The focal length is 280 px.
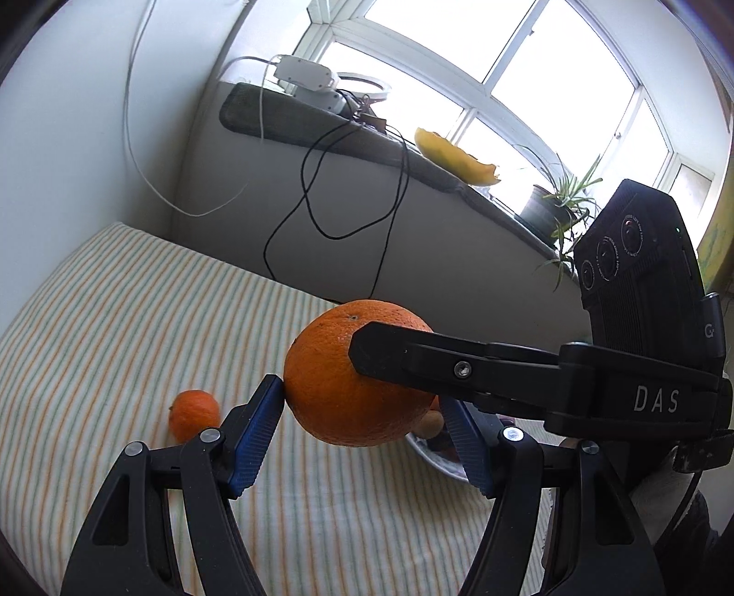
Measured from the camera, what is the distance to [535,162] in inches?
43.61

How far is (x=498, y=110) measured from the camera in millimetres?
957

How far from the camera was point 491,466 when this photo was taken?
63mm

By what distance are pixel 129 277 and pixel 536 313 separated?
0.832 m

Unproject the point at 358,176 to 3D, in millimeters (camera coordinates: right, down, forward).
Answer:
(-12, -194, 423)

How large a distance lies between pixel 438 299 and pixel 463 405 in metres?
0.525

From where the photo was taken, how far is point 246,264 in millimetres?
496

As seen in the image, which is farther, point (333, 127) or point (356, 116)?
point (356, 116)

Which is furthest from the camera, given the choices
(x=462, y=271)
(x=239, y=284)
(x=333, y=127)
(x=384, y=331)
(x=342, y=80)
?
(x=342, y=80)

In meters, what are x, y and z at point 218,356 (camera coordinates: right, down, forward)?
(-0.122, 0.047, 0.205)

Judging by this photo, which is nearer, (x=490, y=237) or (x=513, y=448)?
(x=513, y=448)

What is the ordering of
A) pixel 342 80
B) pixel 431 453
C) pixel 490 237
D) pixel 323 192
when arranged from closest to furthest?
pixel 431 453
pixel 323 192
pixel 490 237
pixel 342 80

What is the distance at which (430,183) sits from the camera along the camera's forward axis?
0.444 meters

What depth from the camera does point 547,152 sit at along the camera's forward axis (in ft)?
3.552

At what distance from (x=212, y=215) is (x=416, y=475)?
489mm

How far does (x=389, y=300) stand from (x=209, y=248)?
37.7 cm

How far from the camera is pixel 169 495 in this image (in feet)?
0.352

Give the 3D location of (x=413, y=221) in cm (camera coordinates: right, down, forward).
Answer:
(8.3, -13.6, 48.5)

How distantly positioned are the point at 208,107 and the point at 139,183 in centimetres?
16.8

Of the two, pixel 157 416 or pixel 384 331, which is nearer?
pixel 384 331

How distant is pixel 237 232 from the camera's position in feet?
1.495

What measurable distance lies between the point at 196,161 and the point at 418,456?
1.710 feet

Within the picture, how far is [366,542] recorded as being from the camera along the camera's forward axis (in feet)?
0.463
